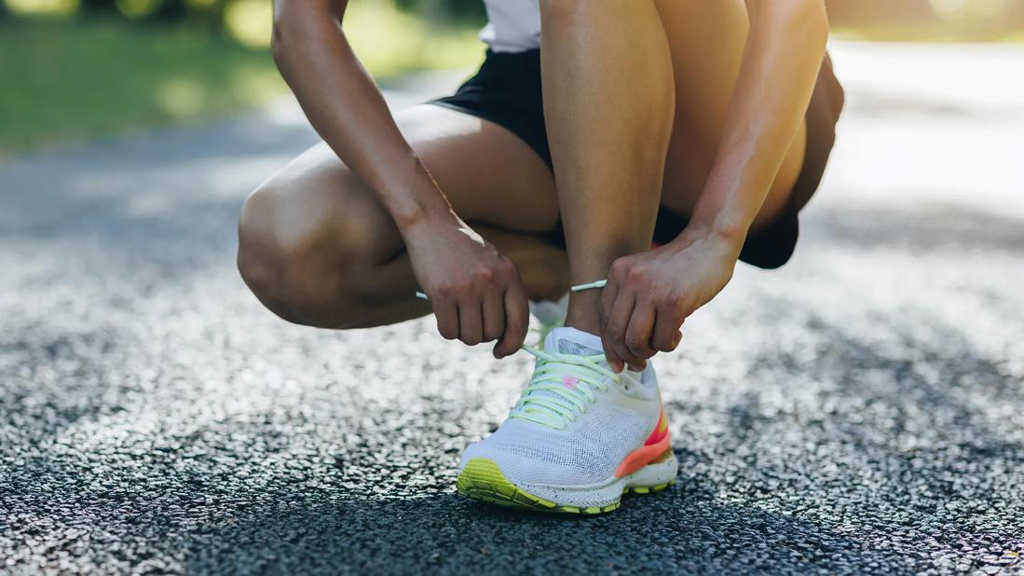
The black shorts has a depth from the camera of 1.65 metres.
The distance from the camera to the white running shoe at x=575, y=434 is 1.45 metres.
The neon green outsole at x=514, y=497 sits 1.43 metres from the camera.
The black shorts at x=525, y=121 and the white running shoe at x=575, y=434 sit about 0.34 metres from each other.
From the lens, pixel x=562, y=80 is about 1.47 metres away.
In camera coordinates, the white mesh upper at x=575, y=441 has a depth of 1.45 metres.
